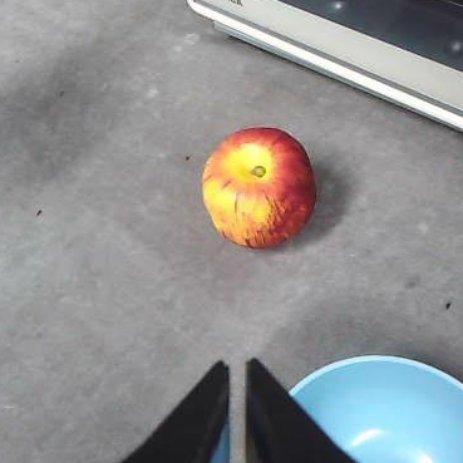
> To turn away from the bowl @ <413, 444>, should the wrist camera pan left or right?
Left.
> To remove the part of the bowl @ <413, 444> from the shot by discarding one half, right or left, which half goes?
Right.
